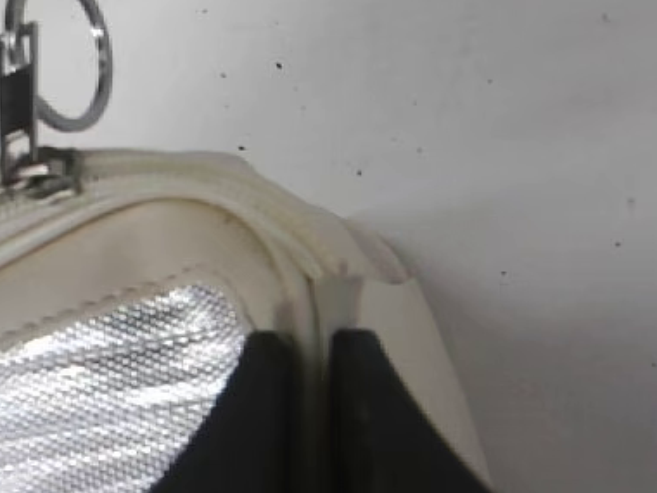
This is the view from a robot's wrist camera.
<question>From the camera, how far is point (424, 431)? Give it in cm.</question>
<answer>9.1 cm</answer>
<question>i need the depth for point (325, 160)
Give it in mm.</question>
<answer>244 mm</answer>
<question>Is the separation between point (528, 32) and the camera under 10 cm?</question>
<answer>no</answer>
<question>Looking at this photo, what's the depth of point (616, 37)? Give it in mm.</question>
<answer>221 mm</answer>
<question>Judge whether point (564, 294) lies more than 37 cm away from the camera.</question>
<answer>no</answer>
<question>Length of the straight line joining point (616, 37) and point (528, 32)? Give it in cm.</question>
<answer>2.3 cm</answer>
